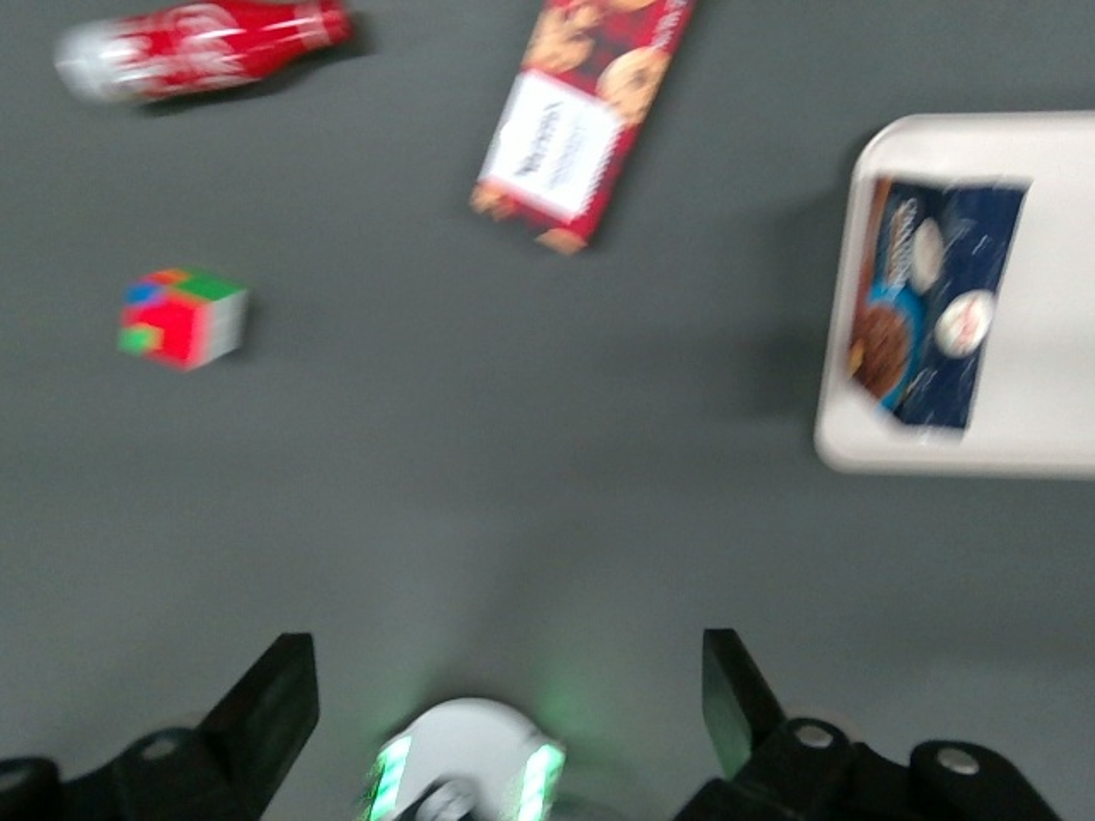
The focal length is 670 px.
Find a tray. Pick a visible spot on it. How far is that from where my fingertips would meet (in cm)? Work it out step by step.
Where the fingertips would meet: at (503, 632), depth ≈ 16.3 cm
Tray: at (1046, 437), depth ≈ 49.5 cm
Ahead = object depth - fingertip depth = 49.5 - 16.3 = 33.2 cm
Right of the fingertips ≈ 38.3 cm
Down from the fingertips ≈ -3.9 cm
Distance = √(ahead² + right² + down²) = √(33.2² + 38.3² + (-3.9)²) = 50.8 cm
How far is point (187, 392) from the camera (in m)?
0.530
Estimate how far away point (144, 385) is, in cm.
52.8
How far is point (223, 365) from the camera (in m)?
0.521
